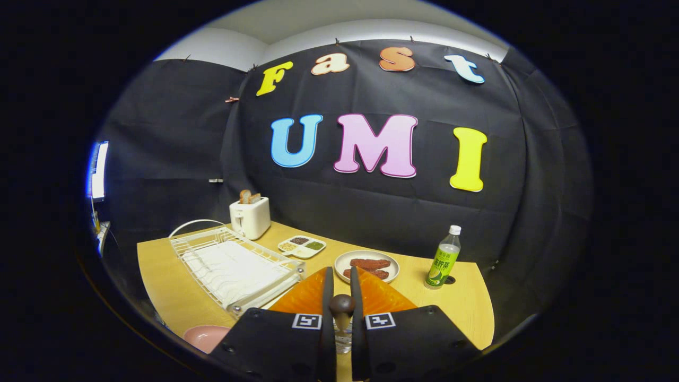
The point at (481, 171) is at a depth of 54.7 cm.
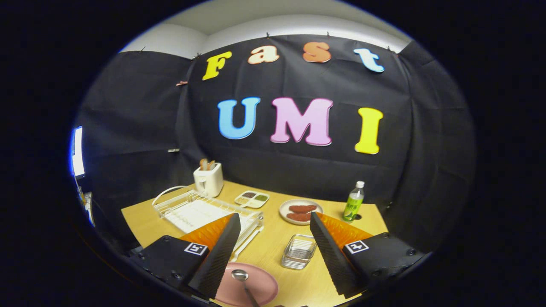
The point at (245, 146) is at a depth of 85.0 cm.
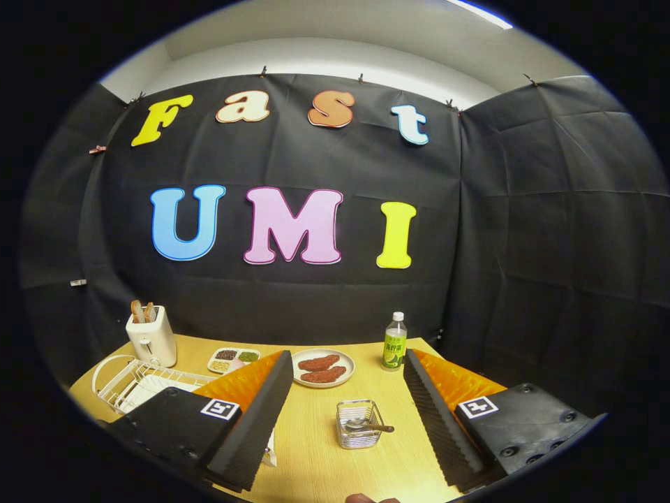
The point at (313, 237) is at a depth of 79.0 cm.
